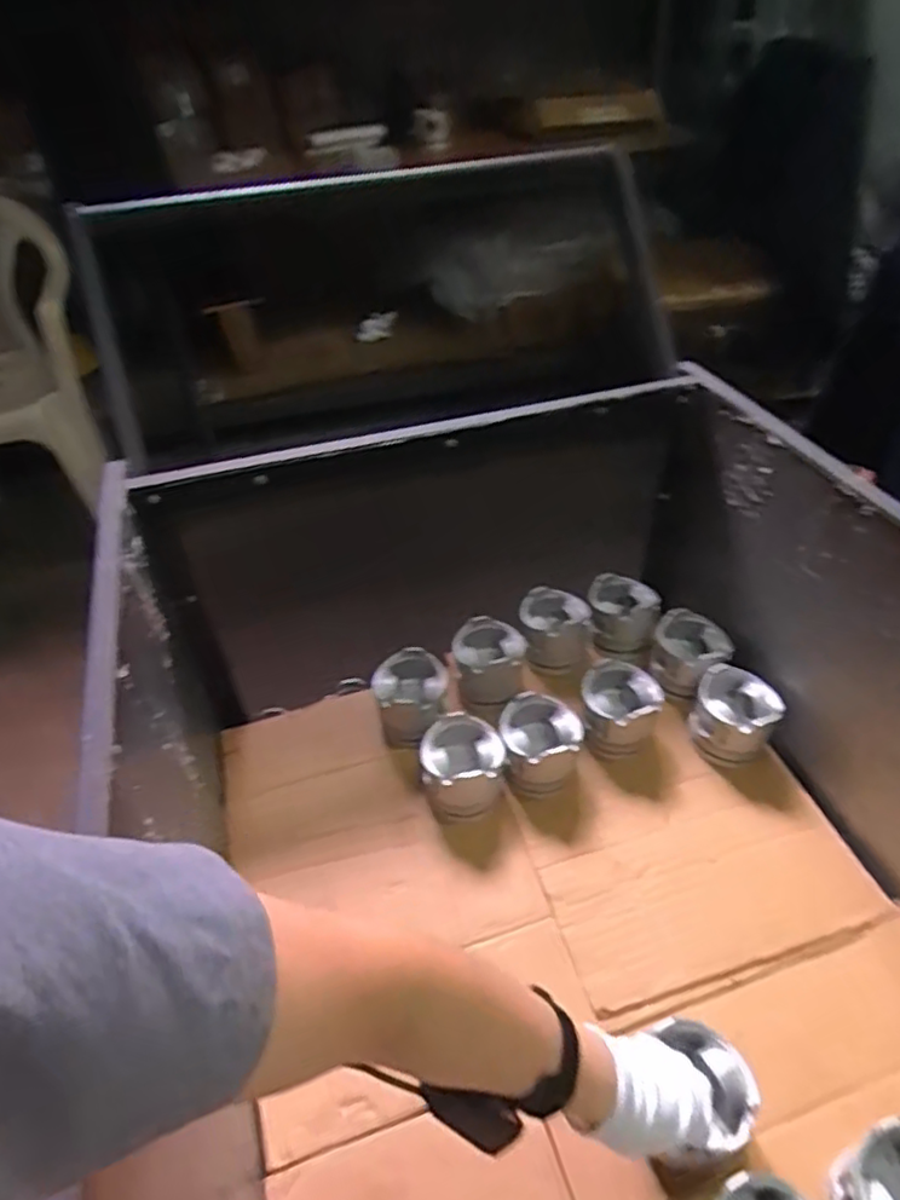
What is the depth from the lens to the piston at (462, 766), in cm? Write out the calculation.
Edges: (461, 711), (461, 819)
Physical size parallel to the image plane ≈ 13.0 cm
Apparent size = 819 − 711 = 108 px
Focal length ≈ 720 px
Depth = focal length × physical size ÷ apparent size = 720 × 13.0 ÷ 108 = 86.7 cm
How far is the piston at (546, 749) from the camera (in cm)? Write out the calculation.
Edges: (540, 693), (540, 796)
Physical size parallel to the image plane ≈ 12.5 cm
Apparent size = 796 − 693 = 103 px
Depth = focal length × physical size ÷ apparent size = 720 × 12.5 ÷ 103 = 87.4 cm
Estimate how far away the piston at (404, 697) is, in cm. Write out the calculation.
Edges: (409, 647), (409, 747)
Physical size parallel to the image plane ≈ 13.2 cm
Apparent size = 747 − 647 = 100 px
Depth = focal length × physical size ÷ apparent size = 720 × 13.2 ÷ 100 = 95.0 cm
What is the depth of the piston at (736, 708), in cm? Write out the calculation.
Edges: (755, 675), (706, 757)
Physical size parallel to the image plane ≈ 11.9 cm
Apparent size = √((755 − 706)² + (757 − 675)²) = 96 px
Depth = focal length × physical size ÷ apparent size = 720 × 11.9 ÷ 96 = 89.2 cm
